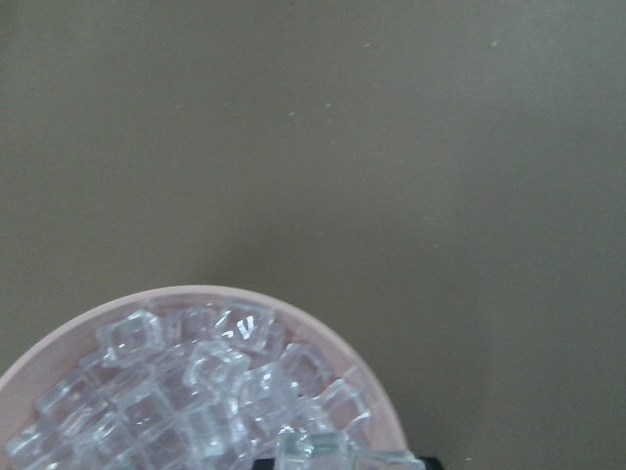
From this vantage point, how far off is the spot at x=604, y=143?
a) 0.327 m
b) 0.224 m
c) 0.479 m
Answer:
a
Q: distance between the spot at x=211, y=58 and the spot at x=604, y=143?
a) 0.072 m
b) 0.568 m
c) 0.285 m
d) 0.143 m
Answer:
c
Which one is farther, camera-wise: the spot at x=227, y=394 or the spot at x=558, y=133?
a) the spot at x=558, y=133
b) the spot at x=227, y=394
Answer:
a
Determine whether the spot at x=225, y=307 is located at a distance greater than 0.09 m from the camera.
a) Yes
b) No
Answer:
a
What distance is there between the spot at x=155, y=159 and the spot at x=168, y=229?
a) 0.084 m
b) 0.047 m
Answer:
b
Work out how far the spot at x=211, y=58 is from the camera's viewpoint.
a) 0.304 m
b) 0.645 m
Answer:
a
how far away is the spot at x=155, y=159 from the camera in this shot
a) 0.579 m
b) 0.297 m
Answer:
b
